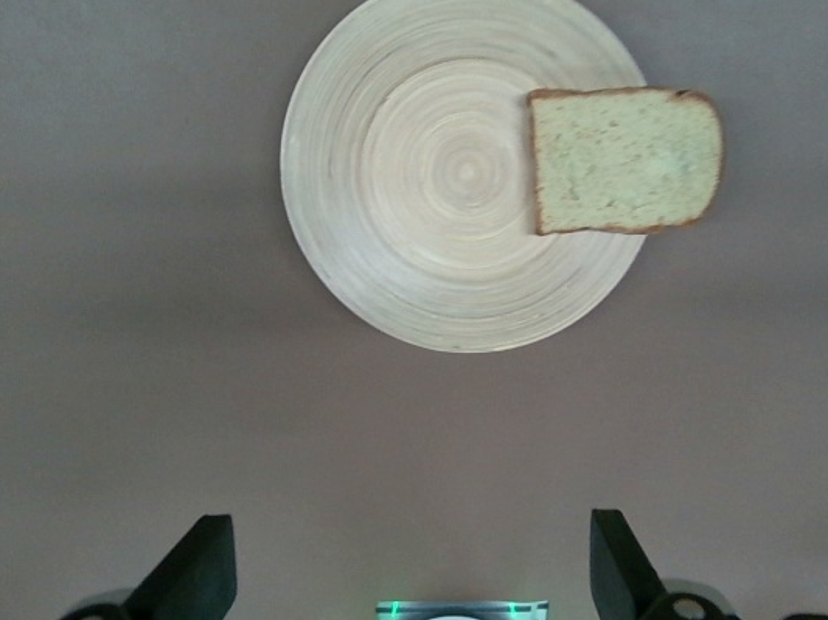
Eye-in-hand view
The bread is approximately 139 mm in width.
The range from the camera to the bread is 458 mm.
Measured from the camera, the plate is 502 mm away.
